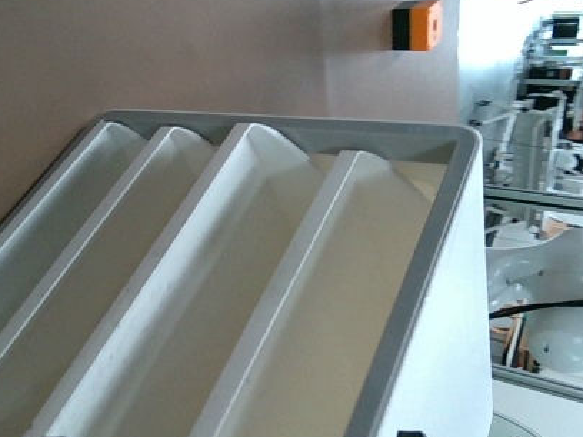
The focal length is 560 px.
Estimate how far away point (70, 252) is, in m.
0.326
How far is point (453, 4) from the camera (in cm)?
127.8
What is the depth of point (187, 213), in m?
0.304
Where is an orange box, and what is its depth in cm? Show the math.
Position in the image: (416, 19)
Edge pixels: (417, 2), (417, 50)
Size in the image = 50 - 2 = 48 px
Physical size ≈ 7.7 cm
Depth = focal length × physical size / size in the image = 560 × 7.7 / 48 = 89.8 cm
